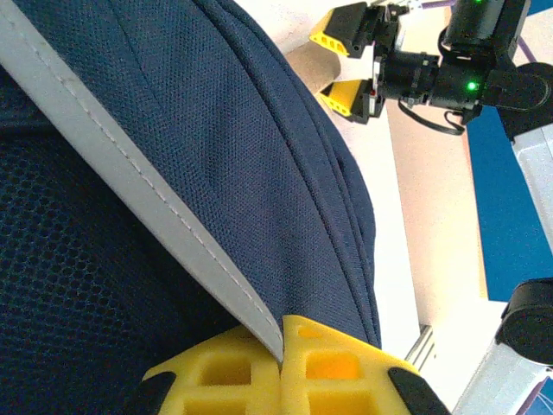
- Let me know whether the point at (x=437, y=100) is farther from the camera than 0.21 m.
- yes
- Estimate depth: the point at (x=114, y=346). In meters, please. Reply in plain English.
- The z-distance from the camera to the point at (x=114, y=346) is 0.085 m.
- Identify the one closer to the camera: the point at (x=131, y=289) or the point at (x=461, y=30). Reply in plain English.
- Between the point at (x=131, y=289) and the point at (x=461, y=30), the one more in the foreground is the point at (x=131, y=289).
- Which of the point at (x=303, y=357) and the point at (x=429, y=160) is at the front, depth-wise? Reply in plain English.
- Checking the point at (x=303, y=357) against the point at (x=429, y=160), the one with less depth is the point at (x=303, y=357).
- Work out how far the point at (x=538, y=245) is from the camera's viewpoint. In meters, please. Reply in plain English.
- Measured from the camera, the point at (x=538, y=245) is 0.640 m away.
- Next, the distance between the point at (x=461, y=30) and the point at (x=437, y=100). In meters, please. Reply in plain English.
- Straight-line distance, the point at (x=461, y=30) to the point at (x=437, y=100): 0.074 m.
